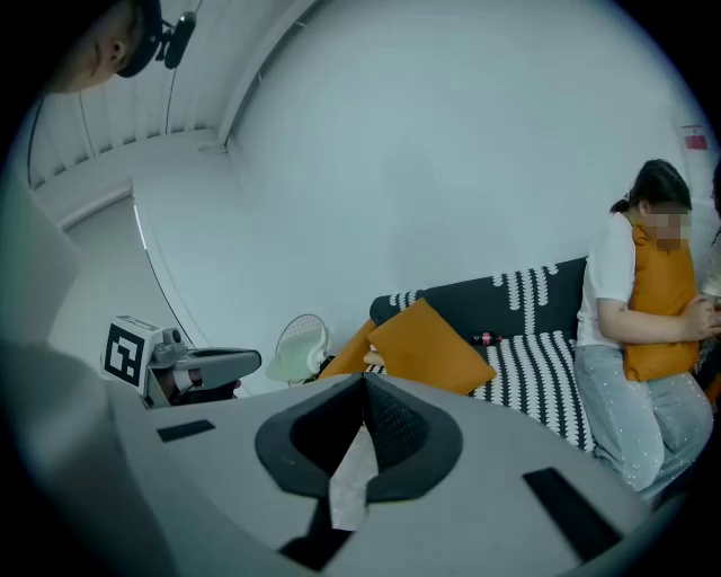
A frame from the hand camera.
Please tell me whether the spot at pixel [294, 233] or the spot at pixel [455, 313] is farther from the camera. Tell me briefly. The spot at pixel [294, 233], by depth.
Now determine: the spot at pixel [403, 243] or the spot at pixel [326, 329], which is farther from the camera? Answer in a sentence. The spot at pixel [326, 329] sits farther back.
How distant is the spot at pixel [403, 243] from the spot at pixel [496, 166]? Answer in a sentence. My estimate is 23.0 inches.
Which is more close to camera, the spot at pixel [478, 256] or the spot at pixel [496, 166]? Answer in a sentence. The spot at pixel [496, 166] is nearer the lens.
